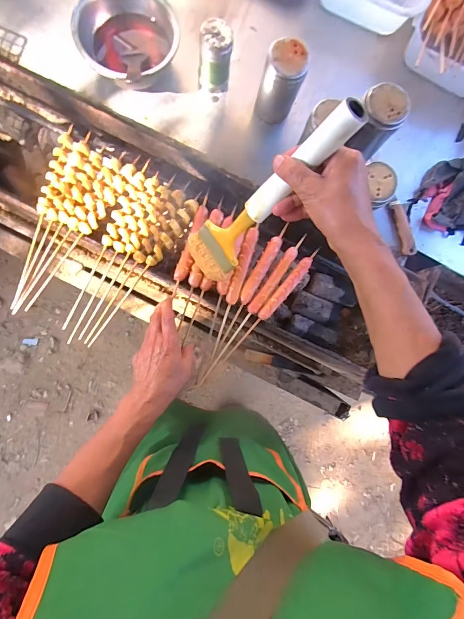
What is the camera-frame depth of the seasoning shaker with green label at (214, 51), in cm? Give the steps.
Edges: (217, 17), (215, 94)
Actual span across the line of sight ~ 12.2 cm
Span in the image = sqrt((217 - 215)**2 + (94 - 17)**2) = 77 px
Focal length ~ 330 px
Depth = focal length * actual span / span in the image = 330 * 12.2 / 77 = 52.3 cm
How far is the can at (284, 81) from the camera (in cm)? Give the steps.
Edges: (293, 37), (271, 125)
Actual span across the line of sight ~ 14.2 cm
Span in the image = sqrt((293 - 271)**2 + (125 - 37)**2) = 91 px
Depth = focal length * actual span / span in the image = 330 * 14.2 / 91 = 51.5 cm
